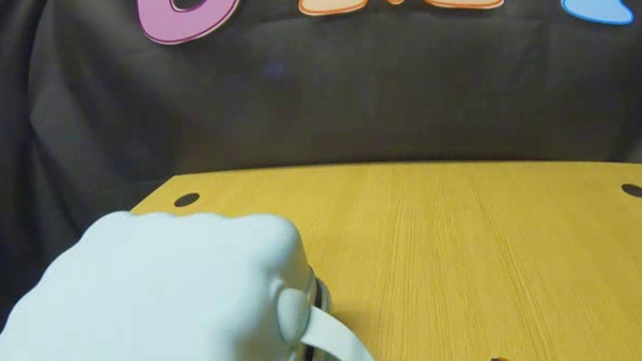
1. The spot at pixel [570, 17] closer than 9 in to the lens?
no
2. What is the distance between the camera and the spot at pixel [406, 282]?
I'd say 13.6 in.
3. What is the distance between the camera and the spot at pixel [522, 15]?
Its depth is about 18.8 in.
4. The spot at pixel [479, 14] and the spot at pixel [220, 158]: which is further from the camera?
The spot at pixel [220, 158] is more distant.
5. The spot at pixel [504, 77] is how far from the camera?
Looks like 21.4 in.
6. What's the range from the camera to the spot at pixel [635, 177]?
Approximately 18.1 in.
7. What's the straight distance from the spot at pixel [504, 77] over to the spot at pixel [220, 158]?
Close to 24.5 in.
